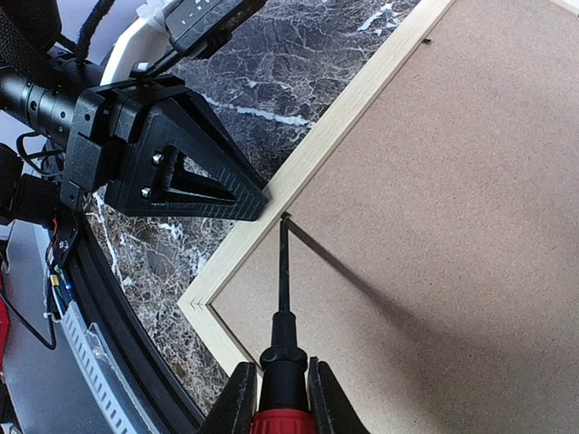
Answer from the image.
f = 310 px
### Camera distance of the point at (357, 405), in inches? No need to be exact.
Approximately 5 inches.

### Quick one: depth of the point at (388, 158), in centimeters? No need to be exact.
16 centimeters.

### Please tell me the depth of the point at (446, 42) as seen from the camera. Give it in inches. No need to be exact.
Estimated at 6 inches.

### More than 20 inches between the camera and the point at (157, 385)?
No.

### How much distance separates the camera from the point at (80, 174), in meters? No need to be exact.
It's roughly 0.13 meters from the lens.

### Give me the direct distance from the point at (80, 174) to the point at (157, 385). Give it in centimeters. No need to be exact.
About 18 centimeters apart.

